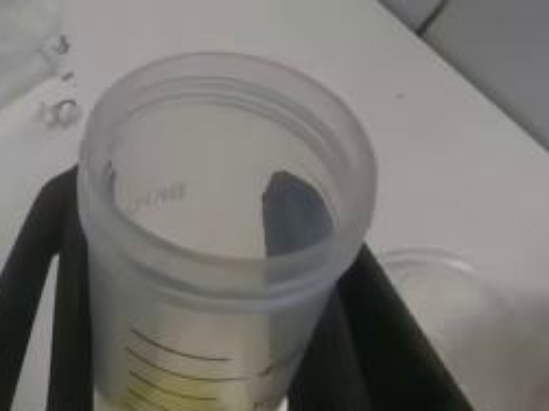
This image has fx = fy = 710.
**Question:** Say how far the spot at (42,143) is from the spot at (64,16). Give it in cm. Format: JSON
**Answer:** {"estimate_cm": 7.6}

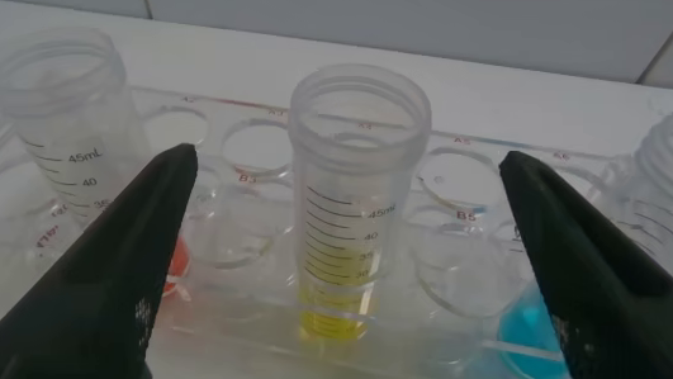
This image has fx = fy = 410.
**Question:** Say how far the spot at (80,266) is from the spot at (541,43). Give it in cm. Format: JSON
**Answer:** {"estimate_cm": 33.1}

